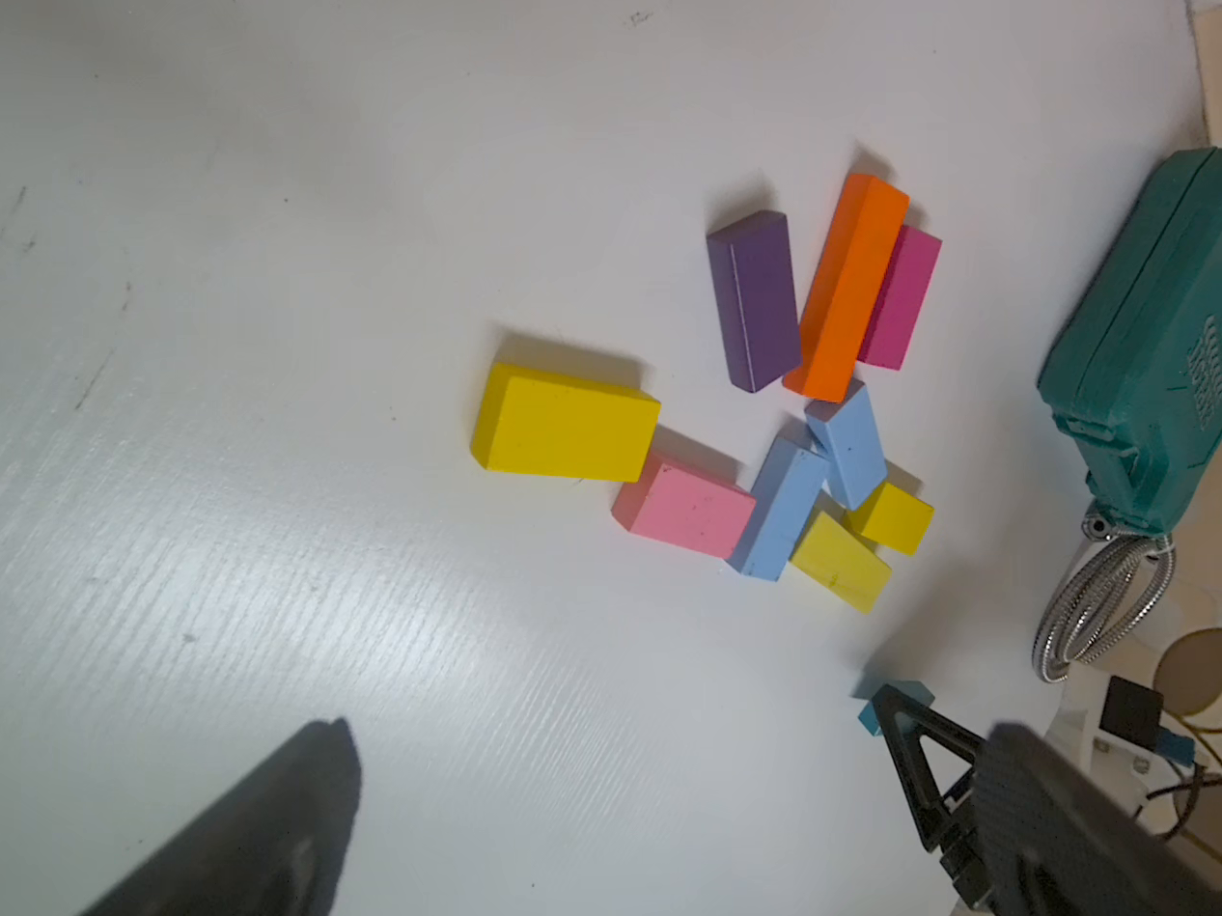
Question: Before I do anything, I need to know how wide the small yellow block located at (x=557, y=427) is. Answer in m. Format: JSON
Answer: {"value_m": 0.031}

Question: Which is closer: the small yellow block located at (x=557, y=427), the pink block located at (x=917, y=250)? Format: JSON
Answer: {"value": "small yellow block"}

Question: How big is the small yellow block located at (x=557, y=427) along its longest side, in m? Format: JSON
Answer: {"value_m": 0.061}

